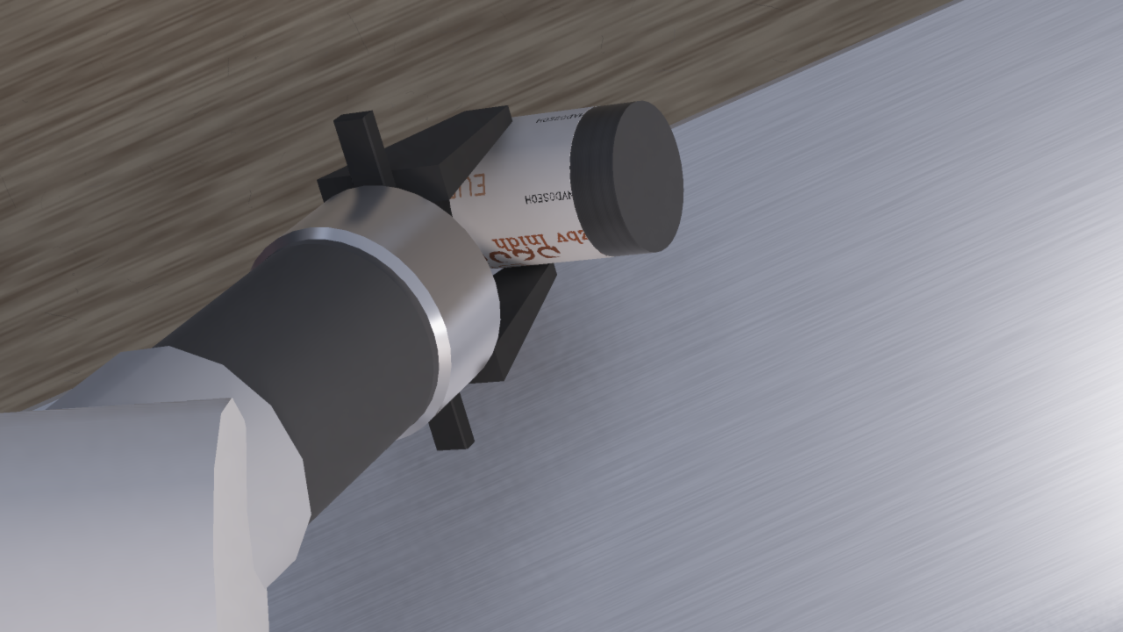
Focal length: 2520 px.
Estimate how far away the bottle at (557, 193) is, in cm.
79.0
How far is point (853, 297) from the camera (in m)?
1.031
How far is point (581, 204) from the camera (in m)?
0.770
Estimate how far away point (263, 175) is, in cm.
178.3
